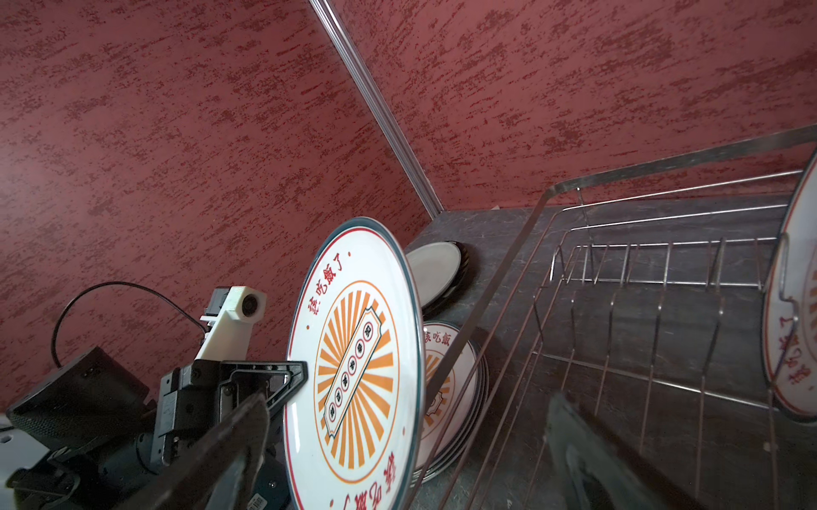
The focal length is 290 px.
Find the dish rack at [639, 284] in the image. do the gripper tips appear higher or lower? lower
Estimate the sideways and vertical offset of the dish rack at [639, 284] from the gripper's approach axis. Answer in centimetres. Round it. 28 centimetres right and 10 centimetres down
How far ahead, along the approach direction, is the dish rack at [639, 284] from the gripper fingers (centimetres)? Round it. about 21 centimetres
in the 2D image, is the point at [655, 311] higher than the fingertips yes
